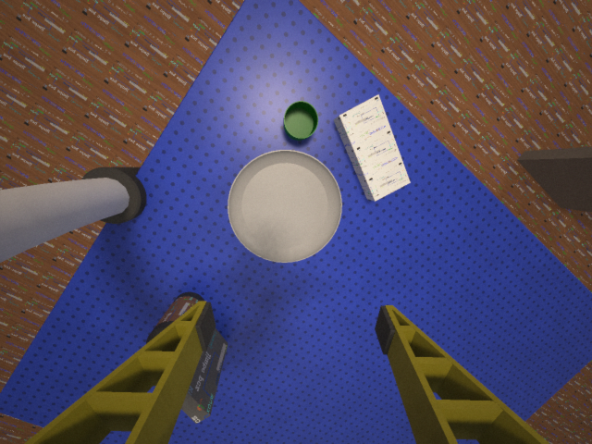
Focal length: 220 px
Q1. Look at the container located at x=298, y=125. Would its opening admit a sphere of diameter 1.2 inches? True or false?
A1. True.

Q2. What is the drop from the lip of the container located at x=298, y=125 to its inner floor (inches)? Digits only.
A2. 1.3

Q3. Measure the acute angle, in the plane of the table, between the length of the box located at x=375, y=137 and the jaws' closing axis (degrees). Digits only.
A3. 62

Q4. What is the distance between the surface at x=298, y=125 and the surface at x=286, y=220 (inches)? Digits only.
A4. 6.4

